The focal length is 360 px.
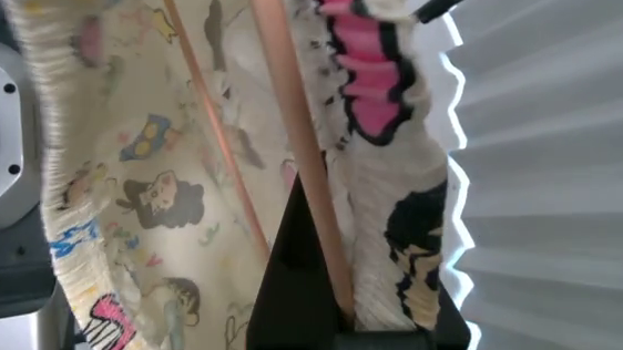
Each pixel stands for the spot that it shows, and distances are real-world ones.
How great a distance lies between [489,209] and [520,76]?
460 millimetres

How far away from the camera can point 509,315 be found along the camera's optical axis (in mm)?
1175

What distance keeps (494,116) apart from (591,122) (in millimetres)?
307

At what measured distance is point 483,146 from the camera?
128.9 cm

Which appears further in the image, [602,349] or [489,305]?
[489,305]

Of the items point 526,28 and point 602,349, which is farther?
point 526,28

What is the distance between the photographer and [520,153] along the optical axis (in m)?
1.176

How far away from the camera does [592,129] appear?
0.998 meters

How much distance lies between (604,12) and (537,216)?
0.602 m

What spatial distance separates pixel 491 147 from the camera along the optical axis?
4.144ft

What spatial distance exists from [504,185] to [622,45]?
0.499 metres

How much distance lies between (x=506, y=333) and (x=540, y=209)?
1.403 ft

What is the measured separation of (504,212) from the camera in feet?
3.969

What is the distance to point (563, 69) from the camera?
42.03 inches

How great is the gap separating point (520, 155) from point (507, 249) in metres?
0.318

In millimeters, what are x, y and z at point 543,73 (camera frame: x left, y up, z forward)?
(-728, 319, 1120)

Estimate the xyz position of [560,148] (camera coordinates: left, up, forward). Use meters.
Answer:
(-0.742, 0.078, 1.070)

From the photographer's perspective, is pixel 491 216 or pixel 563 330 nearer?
pixel 563 330

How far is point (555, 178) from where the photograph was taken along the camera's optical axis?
1.082 meters

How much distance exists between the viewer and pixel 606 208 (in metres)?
0.959

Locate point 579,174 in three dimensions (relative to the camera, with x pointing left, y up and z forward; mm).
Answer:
(-764, 2, 1025)
